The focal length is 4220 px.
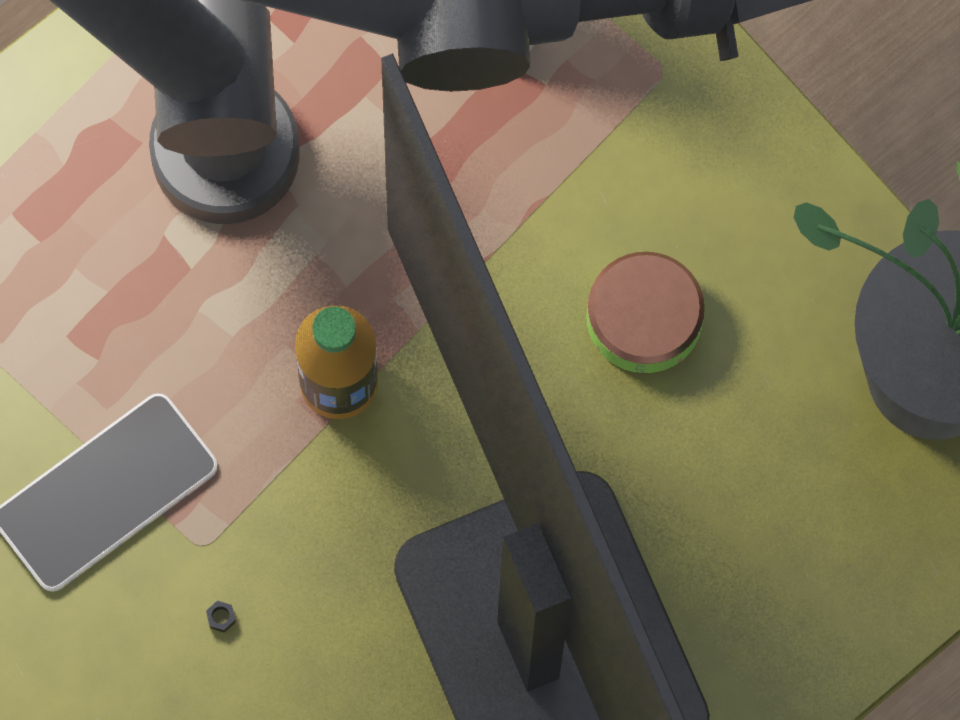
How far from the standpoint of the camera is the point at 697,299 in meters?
3.06

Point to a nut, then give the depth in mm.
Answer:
[217,607], 3027 mm

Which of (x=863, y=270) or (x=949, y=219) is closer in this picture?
(x=863, y=270)

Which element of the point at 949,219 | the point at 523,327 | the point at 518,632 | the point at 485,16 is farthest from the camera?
the point at 949,219

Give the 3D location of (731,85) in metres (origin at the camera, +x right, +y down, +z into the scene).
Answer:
(0.188, -0.205, 3.146)

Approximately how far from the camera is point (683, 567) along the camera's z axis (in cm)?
304.7

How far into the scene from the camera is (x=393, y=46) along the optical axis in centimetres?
315.1

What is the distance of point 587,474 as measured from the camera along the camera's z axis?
3055 millimetres

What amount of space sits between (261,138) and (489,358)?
347 millimetres

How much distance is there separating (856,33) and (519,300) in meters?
1.06

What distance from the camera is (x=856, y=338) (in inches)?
116.61

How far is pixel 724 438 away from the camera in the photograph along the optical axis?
3.07 meters

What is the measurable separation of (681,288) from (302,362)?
291mm

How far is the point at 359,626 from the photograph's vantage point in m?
3.03

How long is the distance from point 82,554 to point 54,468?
6.7 centimetres

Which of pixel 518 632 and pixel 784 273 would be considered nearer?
pixel 518 632

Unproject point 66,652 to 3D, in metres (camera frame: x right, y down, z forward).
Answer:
(-0.297, 0.210, 3.026)

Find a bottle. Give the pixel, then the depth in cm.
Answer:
(336, 361), 296.1 cm

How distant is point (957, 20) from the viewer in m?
4.08
